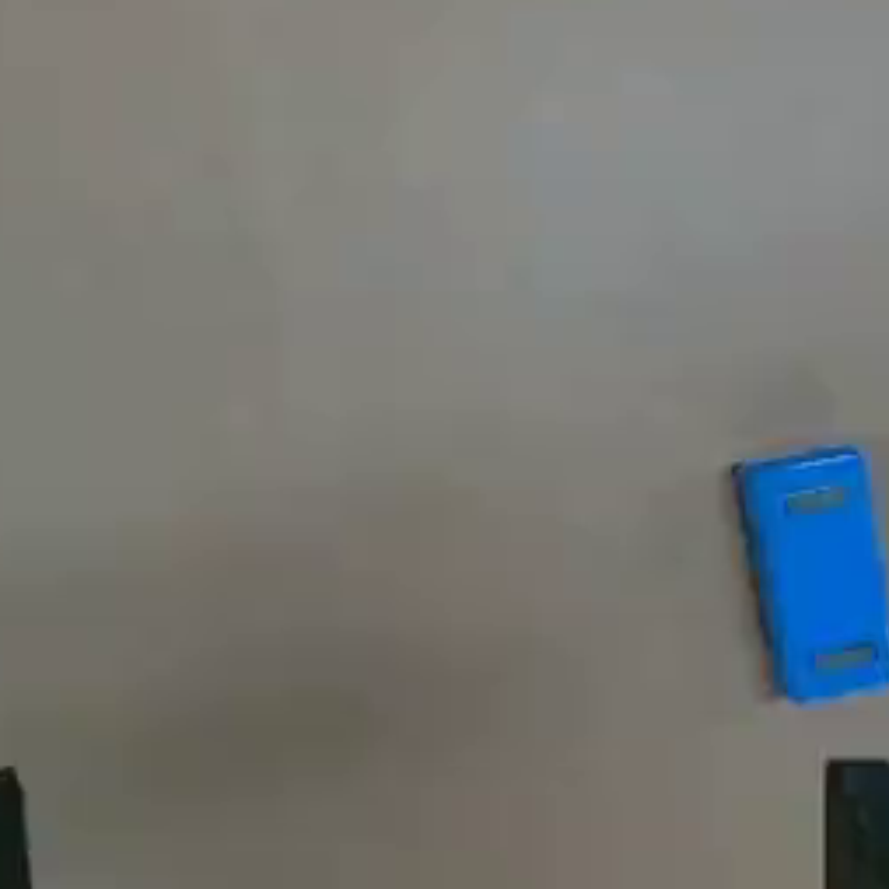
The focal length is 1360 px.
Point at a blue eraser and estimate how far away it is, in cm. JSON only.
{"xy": [806, 502], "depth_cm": 60.0}
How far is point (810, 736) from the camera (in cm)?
63.4
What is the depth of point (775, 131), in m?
0.633
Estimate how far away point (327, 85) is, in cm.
63.0
